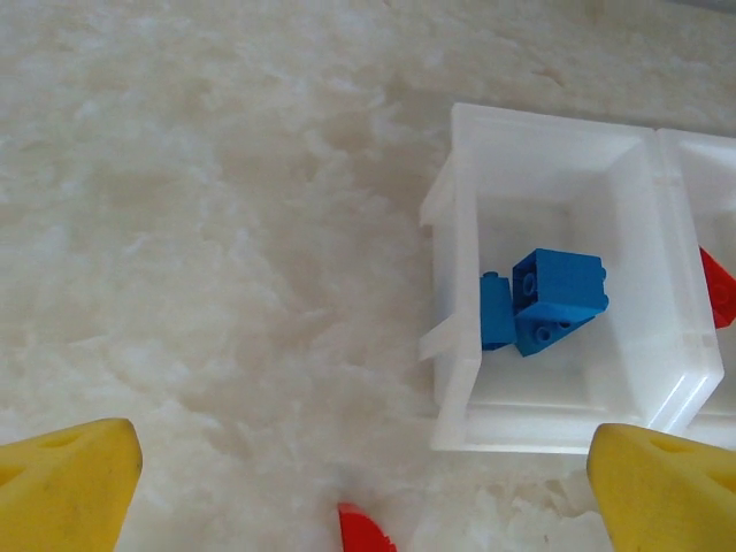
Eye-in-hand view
Taking the small blue brick at (497, 313) as zero, is the gripper's sideways error toward the camera's right or left?
=> left
If a zoomed-in crop is centered on the red curved lego at (363, 535) and I want it on the small blue brick at (497, 313) instead, which way do I slide the crop, left or right?
=> right
